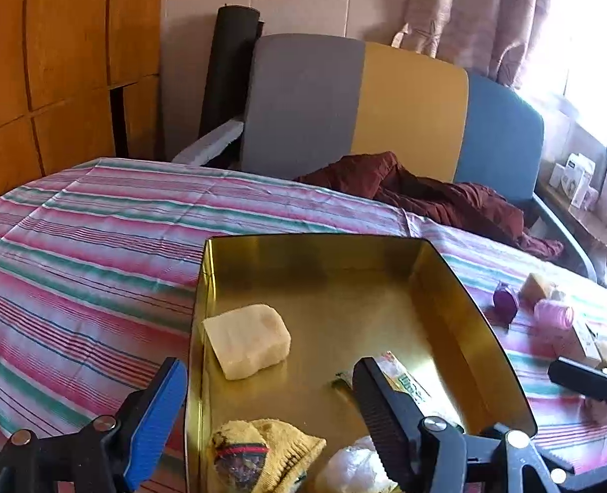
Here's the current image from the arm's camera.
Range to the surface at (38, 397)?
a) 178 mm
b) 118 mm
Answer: a
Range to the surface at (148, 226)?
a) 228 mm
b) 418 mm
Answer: b
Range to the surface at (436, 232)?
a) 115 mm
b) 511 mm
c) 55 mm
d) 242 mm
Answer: b
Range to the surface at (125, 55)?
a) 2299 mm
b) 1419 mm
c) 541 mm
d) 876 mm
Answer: d
